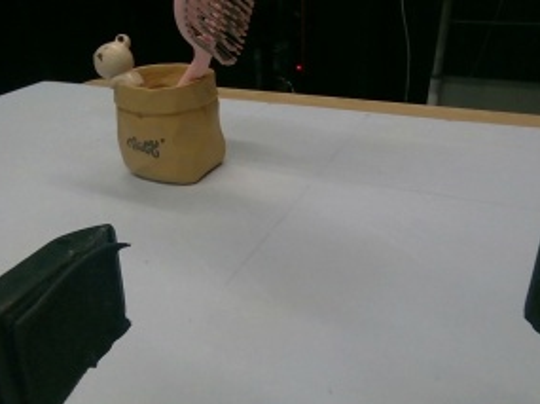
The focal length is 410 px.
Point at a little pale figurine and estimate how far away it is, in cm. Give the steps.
Location: (112, 54)
Opposite edges: (108, 42), (121, 81)
Apparent size = sqrt((121 - 108)^2 + (81 - 42)^2) = 41 px
True size ≈ 2.8 cm
Depth = focal length * true size / apparent size = 410 * 2.8 / 41 = 28.0 cm
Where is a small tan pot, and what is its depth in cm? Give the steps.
Location: (171, 141)
Opposite edges: (119, 128), (219, 120)
Apparent size = sqrt((219 - 119)^2 + (128 - 120)^2) = 100 px
True size ≈ 7.7 cm
Depth = focal length * true size / apparent size = 410 * 7.7 / 100 = 31.6 cm
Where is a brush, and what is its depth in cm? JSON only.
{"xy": [213, 21], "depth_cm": 27.0}
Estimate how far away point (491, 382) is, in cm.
17.1
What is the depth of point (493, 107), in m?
1.570
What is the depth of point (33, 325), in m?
0.061
